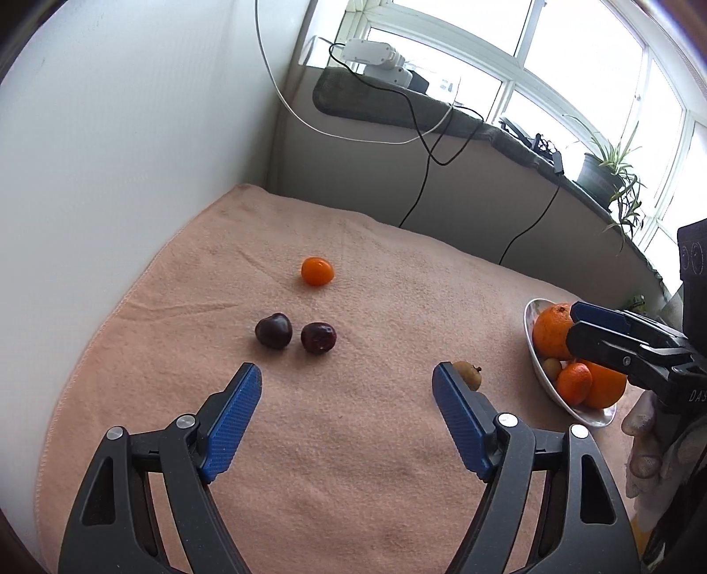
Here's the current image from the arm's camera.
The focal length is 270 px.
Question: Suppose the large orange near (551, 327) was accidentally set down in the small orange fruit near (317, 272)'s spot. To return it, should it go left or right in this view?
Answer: right

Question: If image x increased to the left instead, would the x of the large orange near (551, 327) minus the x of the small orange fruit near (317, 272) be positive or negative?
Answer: negative

